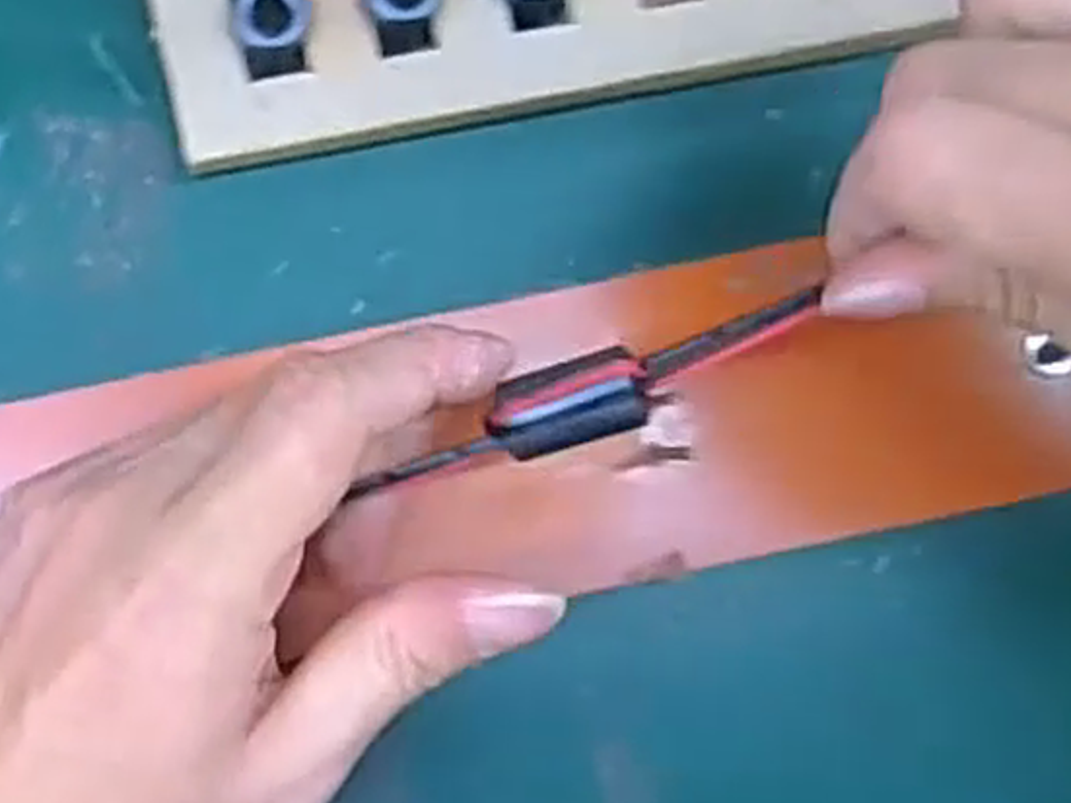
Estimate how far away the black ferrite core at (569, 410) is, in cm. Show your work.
Opposite edges: (485, 431), (650, 381)
Physical size: about 3.5 cm
Size in the image = sqrt((650 - 485)^2 + (431 - 381)^2) = 172 px
Focal length: about 1490 px
Distance from the camera = focal length * physical size / size in the image = 1490 * 3.5 / 172 = 30.3 cm
